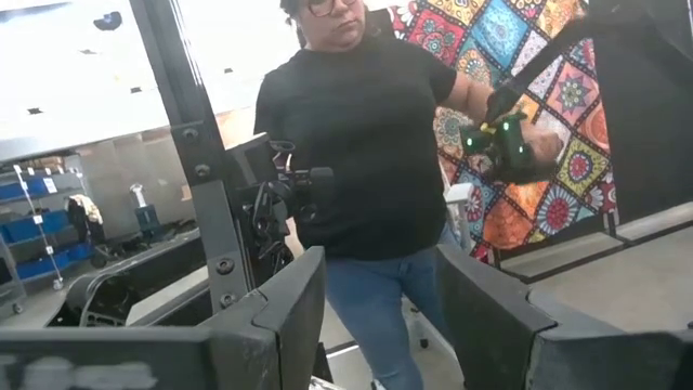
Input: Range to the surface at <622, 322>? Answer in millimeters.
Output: around 1564 mm
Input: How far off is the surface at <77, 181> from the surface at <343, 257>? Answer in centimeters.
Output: around 549.7 cm
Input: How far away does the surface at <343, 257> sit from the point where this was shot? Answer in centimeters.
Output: around 83.8 cm
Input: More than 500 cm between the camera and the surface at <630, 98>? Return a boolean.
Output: false
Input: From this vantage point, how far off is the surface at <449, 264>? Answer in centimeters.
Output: around 9.3 cm
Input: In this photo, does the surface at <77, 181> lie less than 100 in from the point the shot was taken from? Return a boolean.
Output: false
